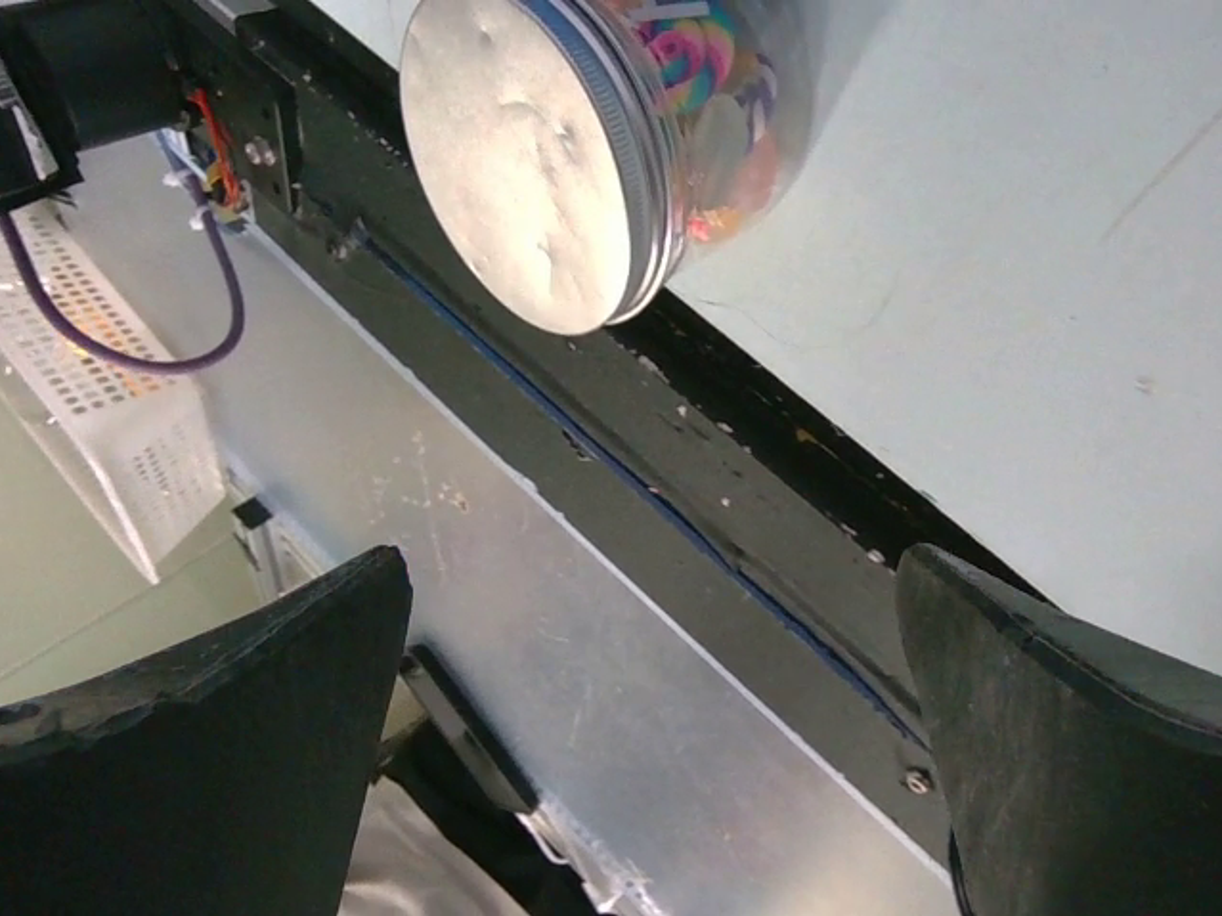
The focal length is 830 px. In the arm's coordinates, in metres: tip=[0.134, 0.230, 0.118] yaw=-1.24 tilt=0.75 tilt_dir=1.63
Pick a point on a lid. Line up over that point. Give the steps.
Lid: pixel (530, 132)
Where the gripper would land: (941, 317)
Offset right in the image ≈ -0.070 m
Offset up in the image ≈ 0.051 m
Image right, in the arm's axes = (cos(yaw), sin(yaw)) = (cos(-1.24), sin(-1.24)) = (0.325, -0.946)
Image up, in the arm's axes = (-sin(yaw), cos(yaw)) = (0.946, 0.325)
Move = offset right · image right + offset up · image up = -0.070 · (0.325, -0.946) + 0.051 · (0.946, 0.325) = (0.025, 0.083) m
New position = tip + move = (0.134, 0.230) + (0.025, 0.083) = (0.159, 0.313) m
Length of the move = √(0.025² + 0.083²) = 0.087 m
Lined up already (within 0.02 m)? 0.087 ≥ 0.02, so no
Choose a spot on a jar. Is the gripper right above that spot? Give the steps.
Jar: pixel (609, 113)
Where the gripper would land: (941, 317)
Offset right in the image ≈ -0.048 m
Offset up in the image ≈ 0.058 m
Image right, in the arm's axes = (cos(yaw), sin(yaw)) = (cos(-1.24), sin(-1.24)) = (0.325, -0.946)
Image up, in the arm's axes = (-sin(yaw), cos(yaw)) = (0.946, 0.325)
Move = offset right · image right + offset up · image up = -0.048 · (0.325, -0.946) + 0.058 · (0.946, 0.325) = (0.039, 0.064) m
New position = tip + move = (0.134, 0.230) + (0.039, 0.064) = (0.173, 0.294) m
Length of the move = √(0.039² + 0.064²) = 0.075 m
Lined up (within 0.02 m)? 0.075 ≥ 0.02, so no
